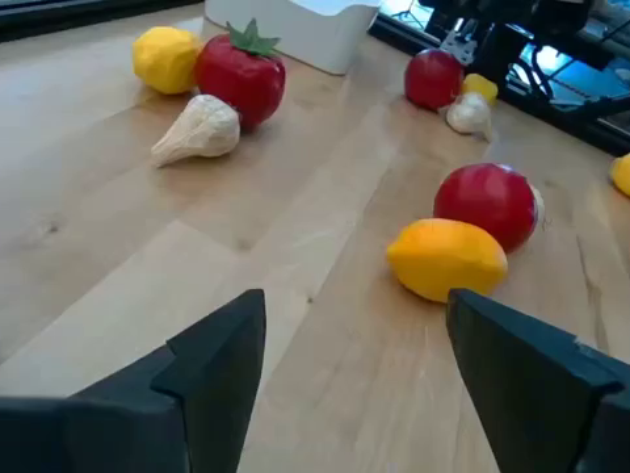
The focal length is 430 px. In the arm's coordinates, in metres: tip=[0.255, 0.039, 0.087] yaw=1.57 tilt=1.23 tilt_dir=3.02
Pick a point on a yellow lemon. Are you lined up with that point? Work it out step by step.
Yellow lemon: at (446, 255)
Spot straight below the gripper: (262, 464)
Offset right in the image ≈ 0.085 m
Offset up in the image ≈ 0.107 m
Image right, in the arm's axes = (cos(yaw), sin(yaw)) = (cos(1.57), sin(1.57)) = (0.001, 1.000)
Image up, in the arm's axes = (-sin(yaw), cos(yaw)) = (-1.000, 0.001)
Move = offset right × image right + offset up × image up = 0.085 × (0.001, 1.000) + 0.107 × (-1.000, 0.001) = (-0.107, 0.085) m
New position = tip + move = (0.255, 0.039) + (-0.107, 0.085) = (0.148, 0.124) m
Distance to move = √((-0.107)² + 0.085²) = 0.137 m
Lined up (within 0.02 m)? 0.137 ≥ 0.02, so no
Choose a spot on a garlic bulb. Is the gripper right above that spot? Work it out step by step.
Garlic bulb: at (204, 133)
Spot straight below the gripper: (262, 464)
Offset right in the image ≈ -0.066 m
Offset up in the image ≈ 0.184 m
Image right, in the arm's axes = (cos(yaw), sin(yaw)) = (cos(1.57), sin(1.57)) = (0.001, 1.000)
Image up, in the arm's axes = (-sin(yaw), cos(yaw)) = (-1.000, 0.001)
Move = offset right × image right + offset up × image up = -0.066 × (0.001, 1.000) + 0.184 × (-1.000, 0.001) = (-0.184, -0.066) m
New position = tip + move = (0.255, 0.039) + (-0.184, -0.066) = (0.071, -0.027) m
Distance to move = √((-0.184)² + (-0.066)²) = 0.195 m
Lined up (within 0.02 m)? 0.195 ≥ 0.02, so no
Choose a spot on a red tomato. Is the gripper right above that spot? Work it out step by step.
Red tomato: at (435, 67)
Spot straight below the gripper: (262, 464)
Offset right in the image ≈ 0.142 m
Offset up in the image ≈ 0.424 m
Image right, in the arm's axes = (cos(yaw), sin(yaw)) = (cos(1.57), sin(1.57)) = (0.001, 1.000)
Image up, in the arm's axes = (-sin(yaw), cos(yaw)) = (-1.000, 0.001)
Move = offset right × image right + offset up × image up = 0.142 × (0.001, 1.000) + 0.424 × (-1.000, 0.001) = (-0.424, 0.142) m
New position = tip + move = (0.255, 0.039) + (-0.424, 0.142) = (-0.169, 0.181) m
Distance to move = √((-0.424)² + 0.142²) = 0.447 m
Lined up (within 0.02 m)? 0.447 ≥ 0.02, so no
